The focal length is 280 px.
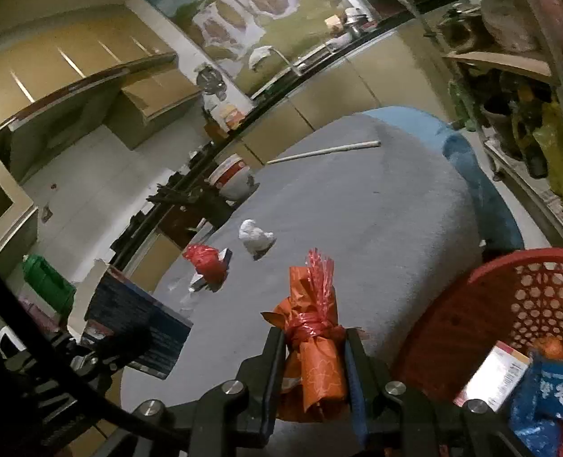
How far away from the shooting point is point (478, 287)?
196mm

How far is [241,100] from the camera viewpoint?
84.07 inches

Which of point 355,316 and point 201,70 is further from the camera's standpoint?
point 201,70

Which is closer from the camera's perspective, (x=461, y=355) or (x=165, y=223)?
(x=461, y=355)

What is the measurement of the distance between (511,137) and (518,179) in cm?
13.7

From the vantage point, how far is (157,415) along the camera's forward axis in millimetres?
60

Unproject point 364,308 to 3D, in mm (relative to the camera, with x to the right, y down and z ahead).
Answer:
(63, 61, 200)

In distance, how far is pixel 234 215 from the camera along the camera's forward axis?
0.718 meters

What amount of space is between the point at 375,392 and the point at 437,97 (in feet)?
5.581

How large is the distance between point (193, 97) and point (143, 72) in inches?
19.64

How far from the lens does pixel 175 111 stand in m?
1.903

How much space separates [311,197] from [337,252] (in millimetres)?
176

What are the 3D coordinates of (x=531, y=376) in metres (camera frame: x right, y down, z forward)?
(0.229, 0.130, 0.145)

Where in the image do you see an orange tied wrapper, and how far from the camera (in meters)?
[317, 328], 0.102 meters

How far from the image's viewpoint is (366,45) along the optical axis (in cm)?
123.4

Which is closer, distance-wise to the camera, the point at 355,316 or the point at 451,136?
the point at 355,316

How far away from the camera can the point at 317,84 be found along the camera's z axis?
1.451 metres

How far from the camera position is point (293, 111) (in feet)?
5.192
